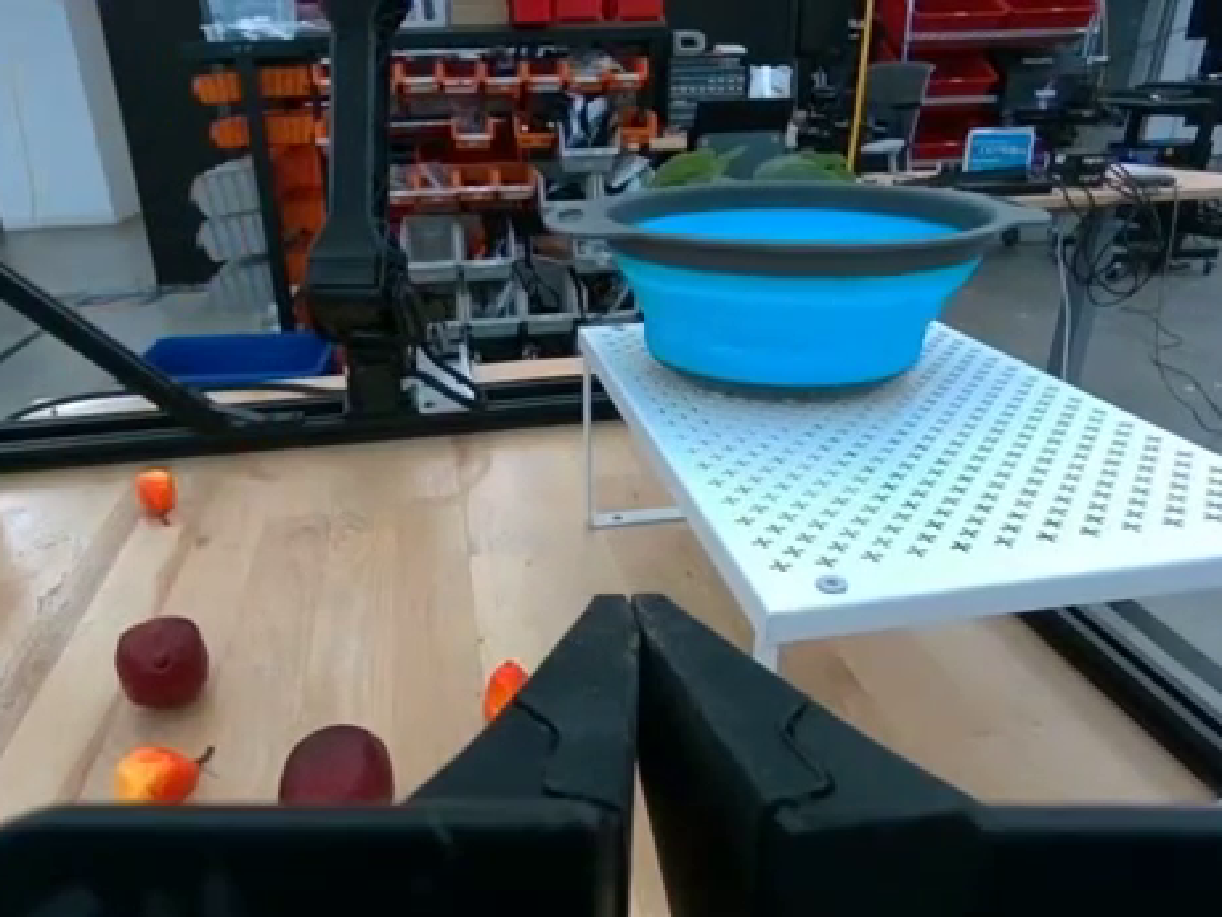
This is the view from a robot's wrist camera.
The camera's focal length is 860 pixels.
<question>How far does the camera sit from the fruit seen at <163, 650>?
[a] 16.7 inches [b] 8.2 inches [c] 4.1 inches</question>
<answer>[a]</answer>
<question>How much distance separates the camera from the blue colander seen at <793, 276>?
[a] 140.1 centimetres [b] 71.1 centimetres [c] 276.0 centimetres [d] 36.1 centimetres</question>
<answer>[d]</answer>
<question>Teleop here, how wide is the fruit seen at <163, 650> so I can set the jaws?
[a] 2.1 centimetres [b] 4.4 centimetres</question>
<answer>[b]</answer>
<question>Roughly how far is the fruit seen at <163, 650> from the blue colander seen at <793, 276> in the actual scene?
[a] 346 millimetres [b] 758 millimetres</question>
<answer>[a]</answer>
